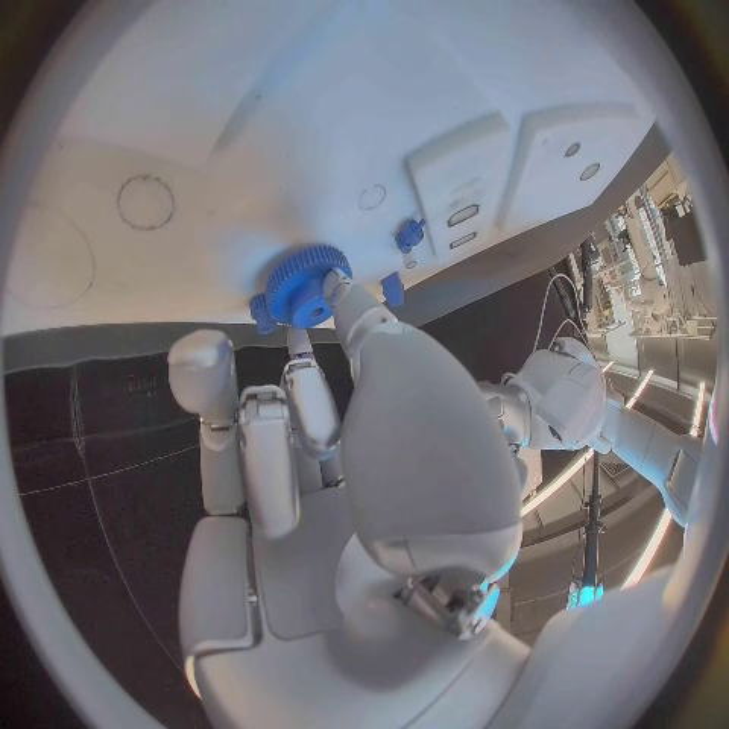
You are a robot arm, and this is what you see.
Tell which is farther away: point (281, 246) or the gear at (304, 287).
Answer:
the gear at (304, 287)
The gear at (304, 287) to point (281, 246), how far (millimetres)? A rough figure will do.
Answer:
26 mm
in the picture how much farther away point (360, 280) is than point (457, 239)
Use millimetres. A rough figure will do.
Answer:
42 mm
Which is the far one, point (298, 160) or point (178, 307)?
Answer:
point (178, 307)
